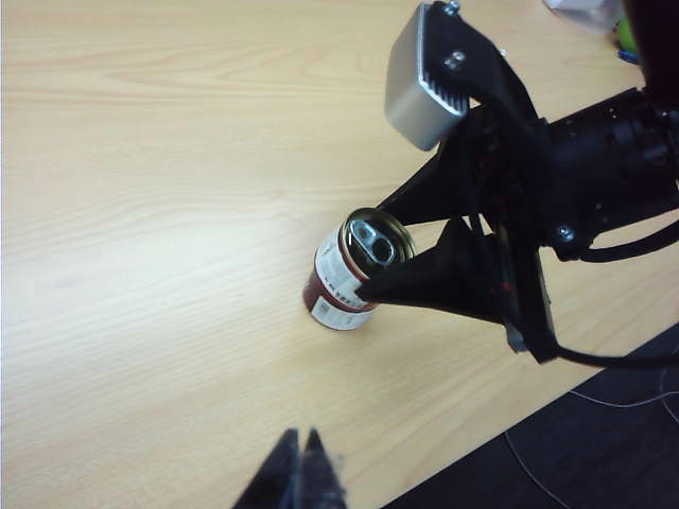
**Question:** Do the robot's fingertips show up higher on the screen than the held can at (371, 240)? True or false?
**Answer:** False.

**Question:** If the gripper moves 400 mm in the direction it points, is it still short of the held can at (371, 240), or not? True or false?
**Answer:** False

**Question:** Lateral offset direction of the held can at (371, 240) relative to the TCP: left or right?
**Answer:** Relative to my fingers, the held can at (371, 240) is on my right.

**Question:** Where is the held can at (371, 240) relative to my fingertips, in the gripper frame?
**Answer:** The fingertips will meet the held can at (371, 240) after a gripper-frame move of 22 mm right, 58 mm down and 204 mm forward.

